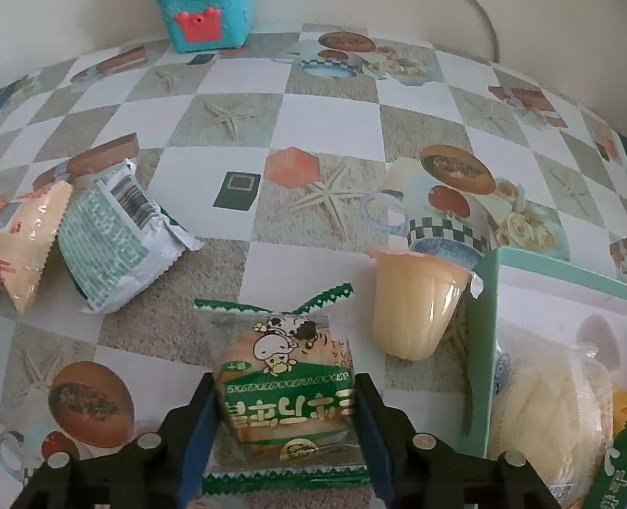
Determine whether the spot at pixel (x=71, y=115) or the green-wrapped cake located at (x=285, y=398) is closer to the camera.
the green-wrapped cake located at (x=285, y=398)
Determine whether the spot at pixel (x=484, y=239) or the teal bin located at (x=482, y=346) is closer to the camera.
the teal bin located at (x=482, y=346)
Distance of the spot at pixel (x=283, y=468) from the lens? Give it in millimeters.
about 93 mm
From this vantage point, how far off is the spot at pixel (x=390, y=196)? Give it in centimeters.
about 16.8 cm
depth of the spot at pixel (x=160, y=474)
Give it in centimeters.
about 5.7 cm
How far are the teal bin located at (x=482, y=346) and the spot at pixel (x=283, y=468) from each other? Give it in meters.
about 0.090 m
